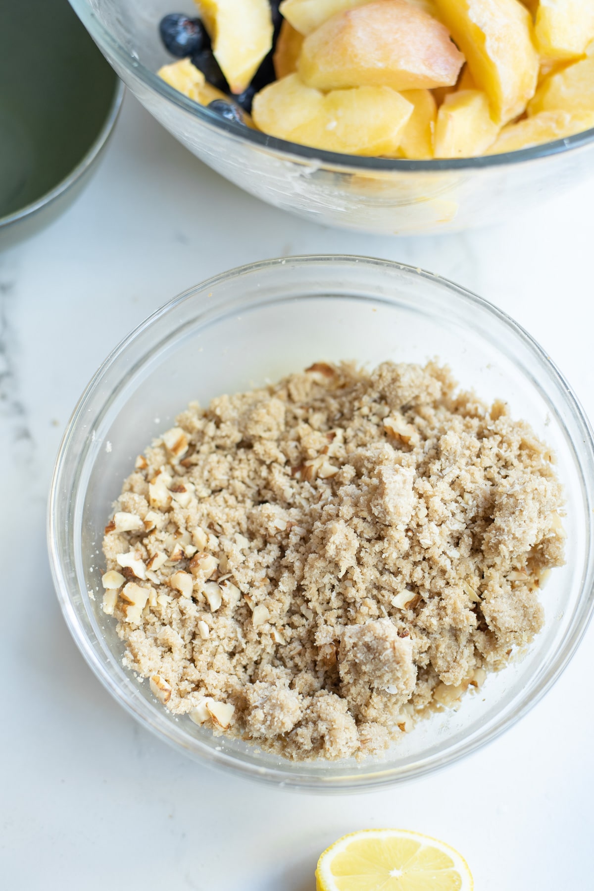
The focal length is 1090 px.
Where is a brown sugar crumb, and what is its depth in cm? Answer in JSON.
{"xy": [331, 554], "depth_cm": 35.5}
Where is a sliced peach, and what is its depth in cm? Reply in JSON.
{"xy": [332, 117], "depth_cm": 37.1}
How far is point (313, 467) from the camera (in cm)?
38.0
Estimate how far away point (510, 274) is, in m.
0.440
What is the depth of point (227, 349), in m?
0.433
